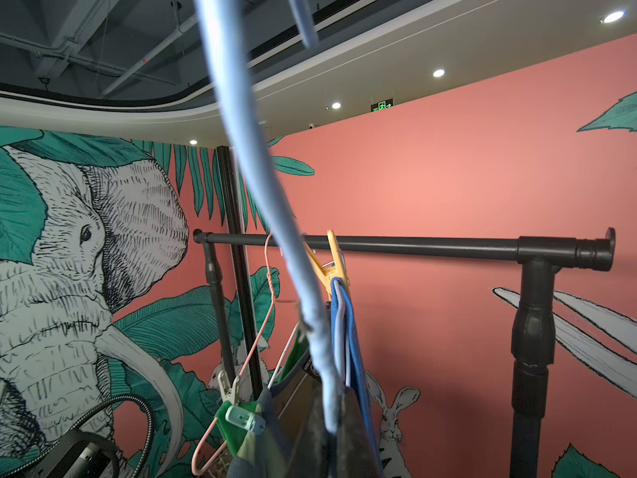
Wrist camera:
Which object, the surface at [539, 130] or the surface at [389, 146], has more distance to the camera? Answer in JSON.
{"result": "surface at [389, 146]"}

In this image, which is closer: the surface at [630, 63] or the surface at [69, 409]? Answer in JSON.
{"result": "surface at [630, 63]"}

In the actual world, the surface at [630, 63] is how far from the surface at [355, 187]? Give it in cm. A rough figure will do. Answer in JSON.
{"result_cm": 50}

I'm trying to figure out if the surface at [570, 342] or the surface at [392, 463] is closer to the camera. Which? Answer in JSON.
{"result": "surface at [570, 342]"}

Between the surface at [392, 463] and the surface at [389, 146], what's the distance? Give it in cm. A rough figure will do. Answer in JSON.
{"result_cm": 80}

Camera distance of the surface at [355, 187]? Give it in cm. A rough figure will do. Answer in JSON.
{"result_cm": 70}

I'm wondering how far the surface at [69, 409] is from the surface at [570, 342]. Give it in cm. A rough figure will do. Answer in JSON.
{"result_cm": 106}

